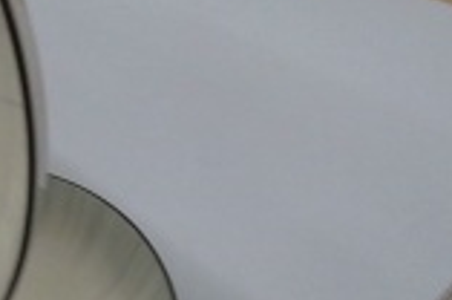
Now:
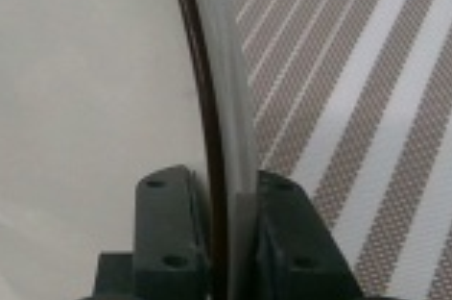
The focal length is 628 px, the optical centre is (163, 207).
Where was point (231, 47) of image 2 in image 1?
moved
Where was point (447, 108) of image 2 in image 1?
out of view
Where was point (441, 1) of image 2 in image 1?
out of view
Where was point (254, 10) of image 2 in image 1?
out of view
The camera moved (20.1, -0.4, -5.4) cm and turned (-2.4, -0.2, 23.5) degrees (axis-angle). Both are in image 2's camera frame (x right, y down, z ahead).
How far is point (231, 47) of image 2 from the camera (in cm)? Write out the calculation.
In image 1: it moved, so can't triangulate
Estimated depth ≈ 8.1 cm
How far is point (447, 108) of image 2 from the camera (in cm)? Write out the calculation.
In image 1: out of view, so can't triangulate
Estimated depth ≈ 22.1 cm
